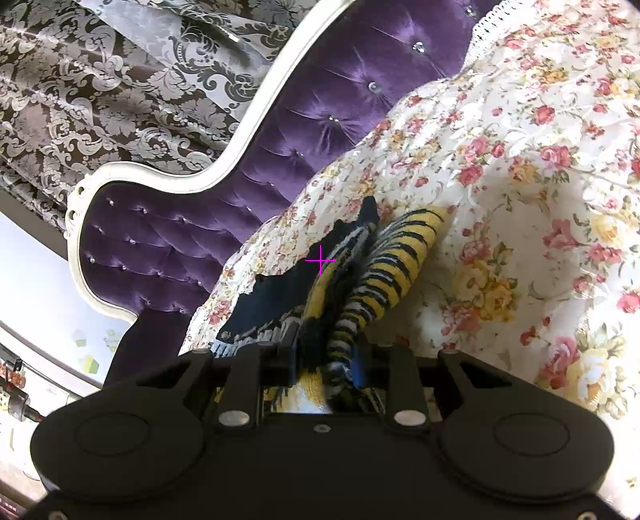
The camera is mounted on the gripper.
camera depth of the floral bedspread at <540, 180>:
15.0 cm
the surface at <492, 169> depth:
18.8 cm
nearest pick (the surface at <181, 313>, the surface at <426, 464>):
The surface at <426, 464>
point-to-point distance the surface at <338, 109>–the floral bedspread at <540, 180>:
33.3 cm
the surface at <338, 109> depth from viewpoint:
40.7 cm
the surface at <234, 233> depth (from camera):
66.3 cm
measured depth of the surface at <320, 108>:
41.3 cm
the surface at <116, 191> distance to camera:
63.1 cm
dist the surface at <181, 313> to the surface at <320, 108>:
65.9 cm
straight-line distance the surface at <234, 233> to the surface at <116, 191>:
35.9 cm
